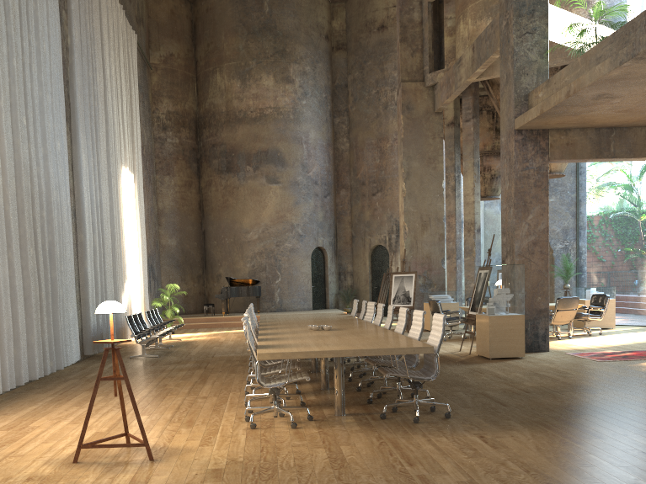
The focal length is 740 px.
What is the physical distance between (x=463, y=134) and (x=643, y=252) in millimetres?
20932

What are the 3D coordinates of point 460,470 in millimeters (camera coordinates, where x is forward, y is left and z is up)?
(5137, -983, -1625)

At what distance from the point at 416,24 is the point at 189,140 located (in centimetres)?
1023

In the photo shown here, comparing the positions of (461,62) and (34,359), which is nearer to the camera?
(34,359)

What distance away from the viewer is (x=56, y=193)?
1250cm

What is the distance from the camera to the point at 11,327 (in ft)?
31.8

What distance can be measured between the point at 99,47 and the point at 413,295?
361 inches

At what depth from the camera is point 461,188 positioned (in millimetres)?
27162

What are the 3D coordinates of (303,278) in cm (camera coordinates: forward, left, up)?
(2646, 69, -130)

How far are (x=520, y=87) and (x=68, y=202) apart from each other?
319 inches

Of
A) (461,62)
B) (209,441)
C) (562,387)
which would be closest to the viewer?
(209,441)

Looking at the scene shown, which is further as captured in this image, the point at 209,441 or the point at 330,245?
the point at 330,245

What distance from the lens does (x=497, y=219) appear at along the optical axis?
1137 inches

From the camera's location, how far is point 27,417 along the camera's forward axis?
781 cm

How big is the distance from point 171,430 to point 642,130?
10217mm

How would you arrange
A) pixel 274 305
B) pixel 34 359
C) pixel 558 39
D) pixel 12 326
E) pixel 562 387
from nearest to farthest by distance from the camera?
pixel 562 387 → pixel 12 326 → pixel 34 359 → pixel 558 39 → pixel 274 305

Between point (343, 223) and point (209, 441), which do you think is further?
point (343, 223)

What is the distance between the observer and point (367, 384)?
9.39 metres

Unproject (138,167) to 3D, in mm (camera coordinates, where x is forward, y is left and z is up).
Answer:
(21376, 5239, 2098)

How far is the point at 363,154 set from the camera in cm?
2774

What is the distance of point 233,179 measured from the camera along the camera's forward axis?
87.0 feet

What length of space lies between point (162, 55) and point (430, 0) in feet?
34.8

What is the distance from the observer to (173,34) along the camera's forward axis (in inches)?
1067
